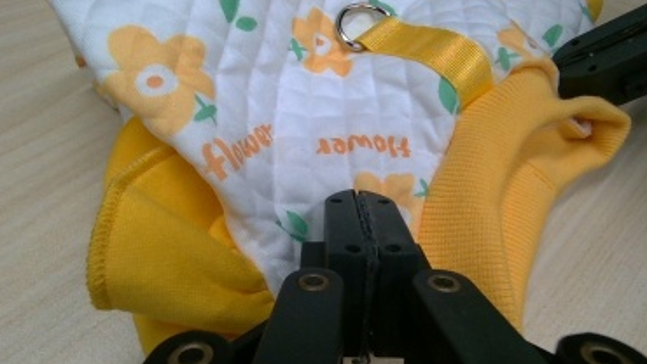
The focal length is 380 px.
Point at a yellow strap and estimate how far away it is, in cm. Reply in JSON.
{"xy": [432, 46], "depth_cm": 11.2}
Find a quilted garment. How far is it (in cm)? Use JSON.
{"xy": [301, 119], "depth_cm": 10.4}
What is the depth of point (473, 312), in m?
0.063
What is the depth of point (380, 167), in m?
0.099
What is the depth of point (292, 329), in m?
0.060
